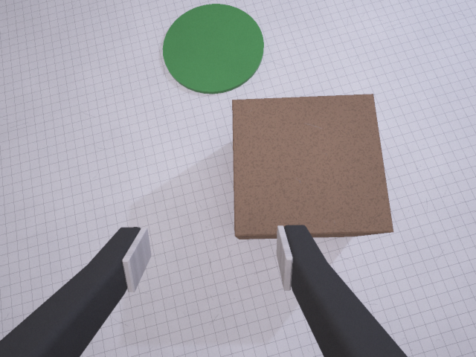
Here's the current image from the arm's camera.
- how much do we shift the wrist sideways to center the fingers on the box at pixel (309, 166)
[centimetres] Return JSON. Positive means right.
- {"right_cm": 5.4}
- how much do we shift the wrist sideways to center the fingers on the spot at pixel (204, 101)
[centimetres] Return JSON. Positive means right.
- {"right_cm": -2.2}
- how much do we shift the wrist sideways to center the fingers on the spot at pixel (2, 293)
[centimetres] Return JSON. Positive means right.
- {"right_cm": -18.7}
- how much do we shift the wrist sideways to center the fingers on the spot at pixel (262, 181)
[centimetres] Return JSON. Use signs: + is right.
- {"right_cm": 2.5}
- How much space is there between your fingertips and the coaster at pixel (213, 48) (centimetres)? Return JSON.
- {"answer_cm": 23.1}
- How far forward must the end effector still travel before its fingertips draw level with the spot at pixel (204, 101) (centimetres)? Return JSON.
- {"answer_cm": 18.9}
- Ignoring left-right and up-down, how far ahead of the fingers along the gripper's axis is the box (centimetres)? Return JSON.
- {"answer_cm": 7.9}
